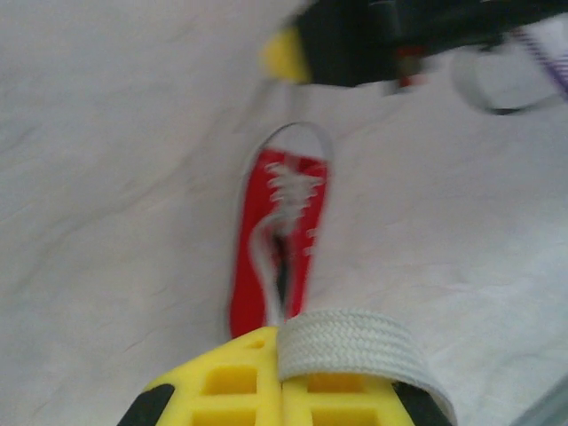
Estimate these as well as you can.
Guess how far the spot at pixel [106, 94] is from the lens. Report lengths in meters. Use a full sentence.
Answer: The spot at pixel [106, 94] is at a depth of 0.376 m.
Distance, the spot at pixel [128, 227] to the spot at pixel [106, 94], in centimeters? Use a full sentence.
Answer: The segment joining the spot at pixel [128, 227] and the spot at pixel [106, 94] has a length of 15.7 cm.
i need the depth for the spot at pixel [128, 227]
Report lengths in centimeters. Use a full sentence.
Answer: The spot at pixel [128, 227] is at a depth of 32.8 cm.
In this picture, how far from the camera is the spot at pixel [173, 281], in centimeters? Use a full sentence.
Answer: The range from the camera to the spot at pixel [173, 281] is 32.0 cm.
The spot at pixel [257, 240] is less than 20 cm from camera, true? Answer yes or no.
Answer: no
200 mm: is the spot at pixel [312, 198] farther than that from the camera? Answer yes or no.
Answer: yes
